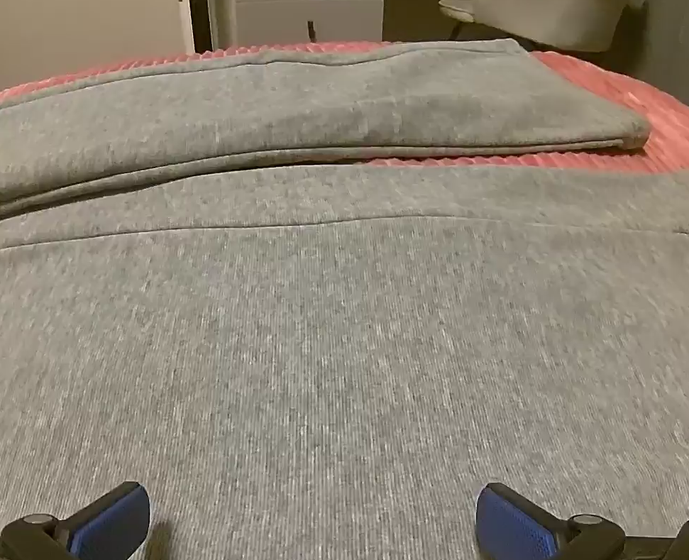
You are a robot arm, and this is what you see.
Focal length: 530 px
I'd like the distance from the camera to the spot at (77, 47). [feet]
5.4
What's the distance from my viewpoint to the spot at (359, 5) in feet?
4.3
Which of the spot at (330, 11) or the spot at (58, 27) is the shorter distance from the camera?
spot at (330, 11)
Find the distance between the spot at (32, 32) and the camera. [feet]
5.1
